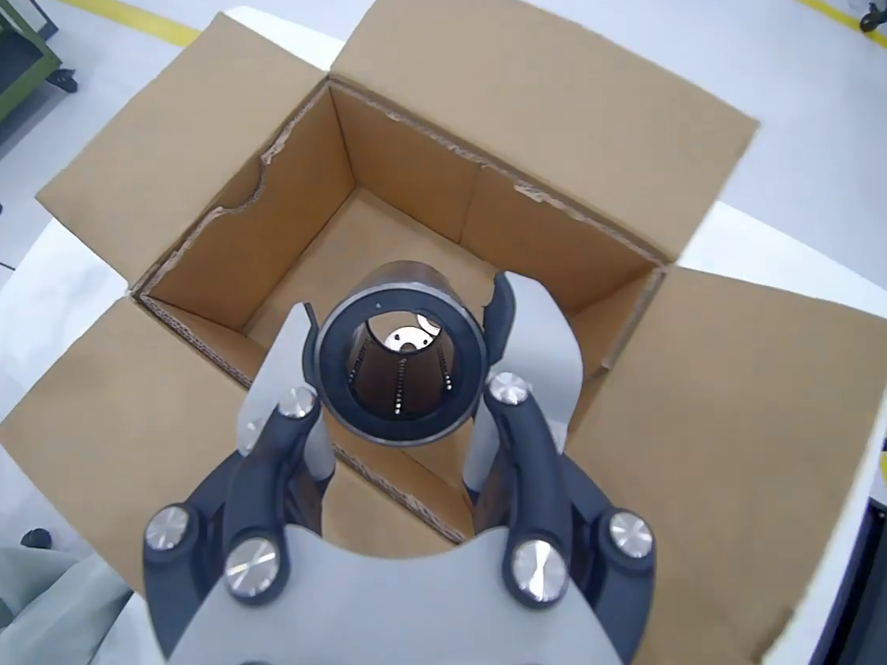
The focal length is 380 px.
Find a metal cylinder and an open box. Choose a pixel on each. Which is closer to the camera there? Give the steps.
Metal cylinder: at (400, 430), depth ≈ 10.6 cm
Open box: at (551, 104), depth ≈ 27.6 cm
Comparison: 10.6 < 27.6
Closer to the camera: metal cylinder
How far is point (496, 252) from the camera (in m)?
0.398
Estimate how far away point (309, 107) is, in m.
0.307
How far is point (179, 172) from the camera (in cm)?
28.9
